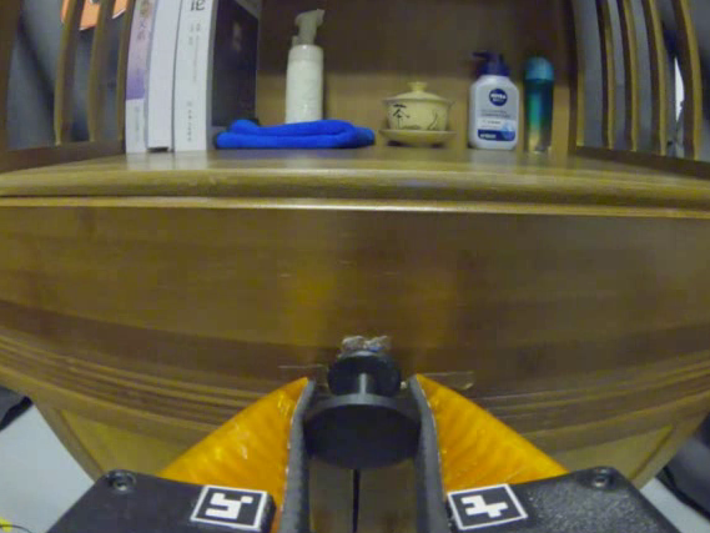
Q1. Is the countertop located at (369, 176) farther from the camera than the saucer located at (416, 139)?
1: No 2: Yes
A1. 1

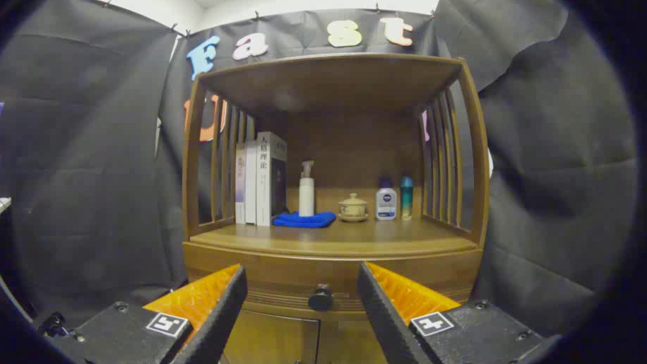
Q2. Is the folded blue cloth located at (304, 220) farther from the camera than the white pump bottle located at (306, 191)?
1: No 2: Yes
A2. 1

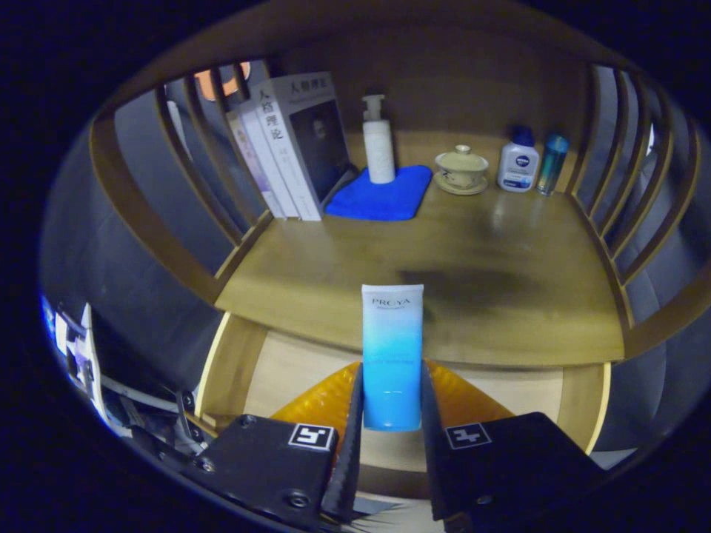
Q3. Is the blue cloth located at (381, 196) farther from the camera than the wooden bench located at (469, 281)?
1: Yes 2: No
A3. 1

